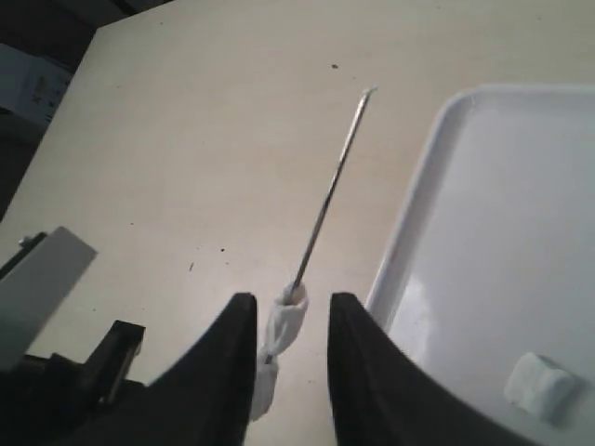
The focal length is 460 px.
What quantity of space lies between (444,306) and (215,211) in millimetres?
262

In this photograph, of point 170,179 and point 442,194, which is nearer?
point 442,194

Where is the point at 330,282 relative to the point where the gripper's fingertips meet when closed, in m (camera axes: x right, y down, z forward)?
(0.027, 0.029, 0.232)

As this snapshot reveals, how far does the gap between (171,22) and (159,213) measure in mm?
365

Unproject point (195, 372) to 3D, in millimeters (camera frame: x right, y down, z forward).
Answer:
(-17, 29, 79)

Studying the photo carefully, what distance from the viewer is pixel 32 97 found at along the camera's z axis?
1640 millimetres

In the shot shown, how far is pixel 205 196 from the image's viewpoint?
19.51 inches

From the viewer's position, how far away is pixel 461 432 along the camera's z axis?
62mm

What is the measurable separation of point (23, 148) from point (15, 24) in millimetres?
486

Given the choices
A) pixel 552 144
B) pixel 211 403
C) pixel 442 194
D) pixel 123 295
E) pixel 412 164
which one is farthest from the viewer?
pixel 123 295

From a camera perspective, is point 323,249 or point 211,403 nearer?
point 211,403

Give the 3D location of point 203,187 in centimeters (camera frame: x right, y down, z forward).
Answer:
(-10.2, -1.8, 50.5)

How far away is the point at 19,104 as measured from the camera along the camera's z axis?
1.611 m

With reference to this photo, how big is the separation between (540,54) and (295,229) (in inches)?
8.88

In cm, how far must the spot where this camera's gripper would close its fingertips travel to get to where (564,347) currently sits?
19.4

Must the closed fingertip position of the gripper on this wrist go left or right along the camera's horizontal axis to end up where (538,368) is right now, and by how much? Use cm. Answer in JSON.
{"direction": "right", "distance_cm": 13.0}

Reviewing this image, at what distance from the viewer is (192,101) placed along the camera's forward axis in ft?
1.956

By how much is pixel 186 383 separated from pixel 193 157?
1.588ft

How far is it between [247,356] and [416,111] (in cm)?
31.1

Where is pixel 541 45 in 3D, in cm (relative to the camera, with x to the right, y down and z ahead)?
(17.3, -11.2, 32.6)

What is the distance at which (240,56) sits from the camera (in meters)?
0.569

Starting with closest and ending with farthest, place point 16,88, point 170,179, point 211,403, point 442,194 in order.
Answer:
point 211,403
point 442,194
point 170,179
point 16,88

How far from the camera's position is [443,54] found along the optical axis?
1.232 feet

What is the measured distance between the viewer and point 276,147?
0.457 m

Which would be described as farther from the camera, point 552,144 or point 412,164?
point 412,164

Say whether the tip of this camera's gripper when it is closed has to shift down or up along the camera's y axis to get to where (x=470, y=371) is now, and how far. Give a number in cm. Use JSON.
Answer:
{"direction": "down", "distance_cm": 6.5}

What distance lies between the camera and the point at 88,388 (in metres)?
0.193
